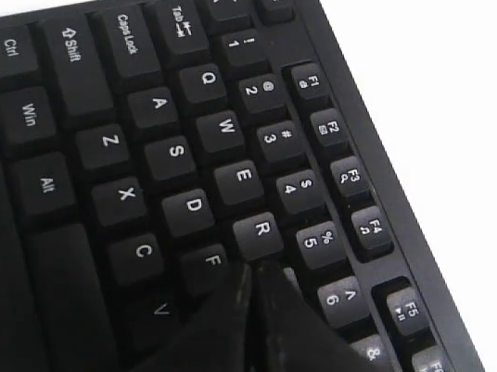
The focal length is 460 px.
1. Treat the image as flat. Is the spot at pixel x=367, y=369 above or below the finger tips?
Below.
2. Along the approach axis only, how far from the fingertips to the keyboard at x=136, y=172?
40 mm.
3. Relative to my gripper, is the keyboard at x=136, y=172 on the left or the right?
Left.
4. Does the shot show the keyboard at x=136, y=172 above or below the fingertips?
Above.
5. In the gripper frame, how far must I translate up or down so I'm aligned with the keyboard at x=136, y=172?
Up by 27 mm.
